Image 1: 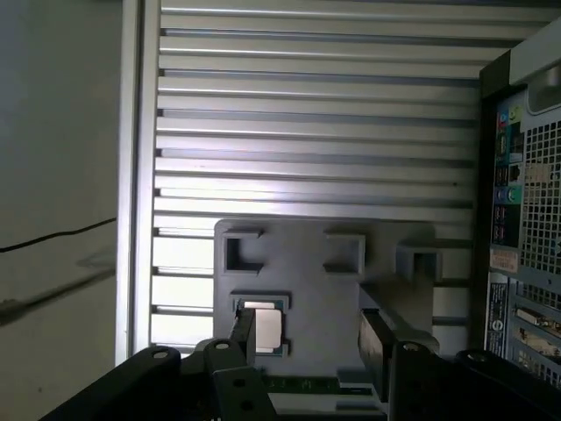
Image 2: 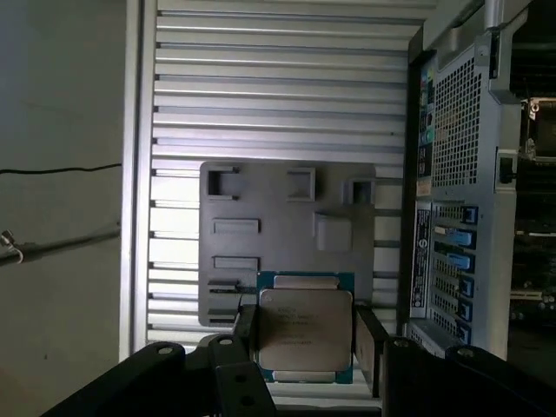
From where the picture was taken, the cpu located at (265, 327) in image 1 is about 12.9 in away.
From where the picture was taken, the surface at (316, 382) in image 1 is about 13.5 in away.
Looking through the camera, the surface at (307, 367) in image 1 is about 13.5 in away.
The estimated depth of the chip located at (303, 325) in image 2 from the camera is 6.2 in.
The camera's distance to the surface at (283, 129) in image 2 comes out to 16.9 in.
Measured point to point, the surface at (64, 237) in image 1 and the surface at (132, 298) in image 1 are 41.2 in apart.
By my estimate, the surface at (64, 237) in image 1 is 47.4 in from the camera.
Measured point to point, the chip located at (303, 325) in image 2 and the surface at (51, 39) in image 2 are 61.7 in apart.
